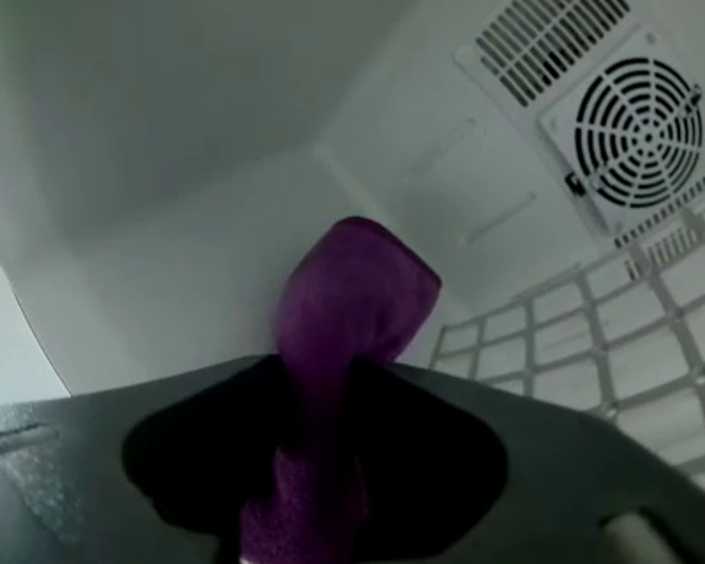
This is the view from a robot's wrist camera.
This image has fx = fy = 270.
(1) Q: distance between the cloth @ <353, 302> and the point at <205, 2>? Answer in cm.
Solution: Best guess: 11.7 cm.
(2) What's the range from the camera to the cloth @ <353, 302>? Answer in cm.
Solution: I'd say 11.2 cm.
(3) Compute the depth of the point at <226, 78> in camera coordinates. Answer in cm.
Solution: Somewhere near 7.3 cm.
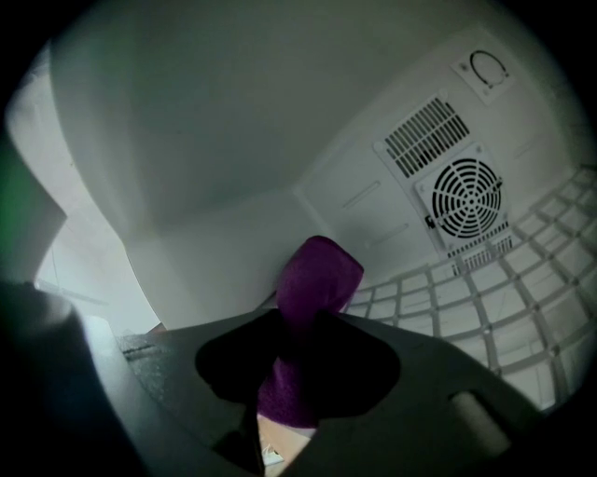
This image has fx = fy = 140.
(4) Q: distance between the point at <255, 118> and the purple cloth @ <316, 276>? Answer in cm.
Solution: Best guess: 11.7 cm.
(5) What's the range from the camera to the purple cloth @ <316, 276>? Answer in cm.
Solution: I'd say 10.6 cm.
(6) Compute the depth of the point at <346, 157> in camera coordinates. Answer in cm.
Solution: Somewhere near 15.0 cm.
